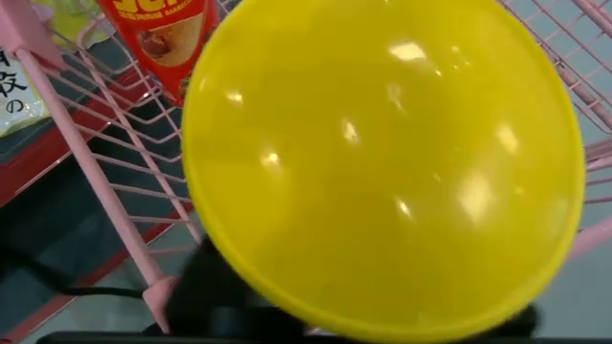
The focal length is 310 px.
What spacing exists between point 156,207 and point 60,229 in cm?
25.4

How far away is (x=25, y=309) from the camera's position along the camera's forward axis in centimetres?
80.8

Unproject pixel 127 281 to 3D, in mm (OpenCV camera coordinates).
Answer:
(-457, 272, 836)

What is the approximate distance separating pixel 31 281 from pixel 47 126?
636 mm

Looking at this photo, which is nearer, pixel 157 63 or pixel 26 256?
pixel 157 63

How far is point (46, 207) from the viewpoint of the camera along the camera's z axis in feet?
2.660

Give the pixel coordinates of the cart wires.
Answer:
(79,144)

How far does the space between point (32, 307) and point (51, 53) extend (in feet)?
2.995

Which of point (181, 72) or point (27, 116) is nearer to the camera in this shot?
point (181, 72)

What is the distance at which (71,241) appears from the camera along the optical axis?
2.637 feet

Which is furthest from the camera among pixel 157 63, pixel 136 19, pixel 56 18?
pixel 56 18

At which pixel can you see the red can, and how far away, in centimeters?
(157, 28), 16.9 centimeters

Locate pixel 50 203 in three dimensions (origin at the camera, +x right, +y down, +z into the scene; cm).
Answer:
(-64.0, 6.2, 81.0)

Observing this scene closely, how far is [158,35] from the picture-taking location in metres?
0.174

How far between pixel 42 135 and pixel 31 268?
610 millimetres

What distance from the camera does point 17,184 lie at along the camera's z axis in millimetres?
432

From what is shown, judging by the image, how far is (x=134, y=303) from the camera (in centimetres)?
83.1

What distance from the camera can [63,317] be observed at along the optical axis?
33.30 inches

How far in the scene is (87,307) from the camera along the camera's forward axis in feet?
2.761

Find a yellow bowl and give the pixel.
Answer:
(383,163)
